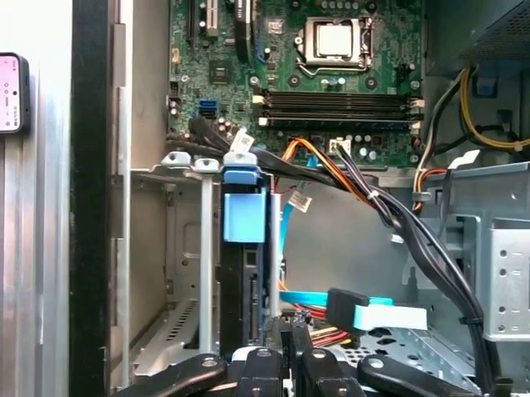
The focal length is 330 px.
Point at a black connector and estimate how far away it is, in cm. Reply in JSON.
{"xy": [343, 301], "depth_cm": 12.0}
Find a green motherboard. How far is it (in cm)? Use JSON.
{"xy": [209, 72], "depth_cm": 31.2}
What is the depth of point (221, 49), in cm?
31.3
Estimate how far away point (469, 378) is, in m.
0.20
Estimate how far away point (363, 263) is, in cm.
33.8
